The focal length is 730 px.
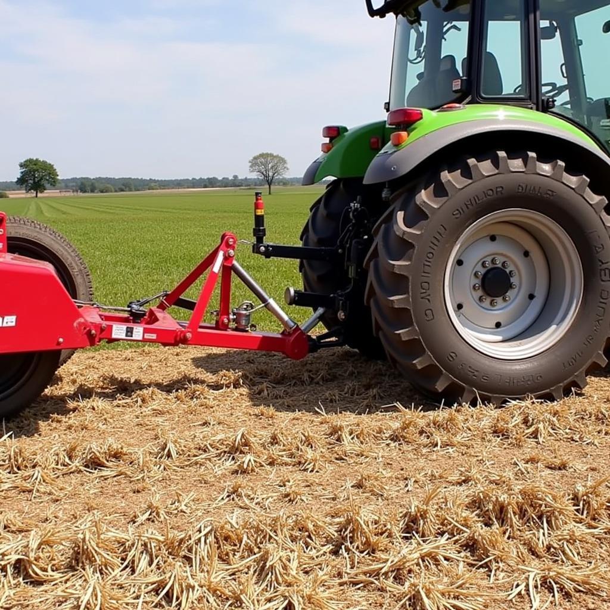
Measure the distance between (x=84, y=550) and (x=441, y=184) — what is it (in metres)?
2.49

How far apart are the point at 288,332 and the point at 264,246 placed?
62 cm

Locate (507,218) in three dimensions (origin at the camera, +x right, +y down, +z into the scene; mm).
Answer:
(1098, -471, 3969)

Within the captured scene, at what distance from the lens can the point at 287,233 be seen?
22797 mm

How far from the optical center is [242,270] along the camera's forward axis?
13.7 feet

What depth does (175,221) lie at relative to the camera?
34125 mm

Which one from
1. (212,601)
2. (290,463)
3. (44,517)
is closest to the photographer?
(212,601)

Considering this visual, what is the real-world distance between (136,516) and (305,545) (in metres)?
0.65

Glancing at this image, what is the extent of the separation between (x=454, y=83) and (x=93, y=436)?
273 cm

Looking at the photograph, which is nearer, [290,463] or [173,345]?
[290,463]

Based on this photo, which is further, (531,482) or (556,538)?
(531,482)

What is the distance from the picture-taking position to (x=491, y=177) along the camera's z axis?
3828mm

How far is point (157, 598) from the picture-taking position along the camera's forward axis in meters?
2.15

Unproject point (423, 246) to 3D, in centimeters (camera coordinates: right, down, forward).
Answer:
(61, -30, 378)

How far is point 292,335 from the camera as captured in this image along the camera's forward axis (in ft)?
13.9

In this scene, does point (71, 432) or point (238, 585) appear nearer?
point (238, 585)

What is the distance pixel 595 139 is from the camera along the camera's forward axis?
169 inches

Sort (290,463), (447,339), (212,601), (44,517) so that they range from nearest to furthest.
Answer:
(212,601) → (44,517) → (290,463) → (447,339)

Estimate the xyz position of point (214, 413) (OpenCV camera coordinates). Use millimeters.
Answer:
(-484, 580, 3920)

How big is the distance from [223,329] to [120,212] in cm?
4530

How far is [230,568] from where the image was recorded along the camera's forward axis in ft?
7.55

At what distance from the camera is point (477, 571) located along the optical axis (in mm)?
2299

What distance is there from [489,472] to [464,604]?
97 centimetres
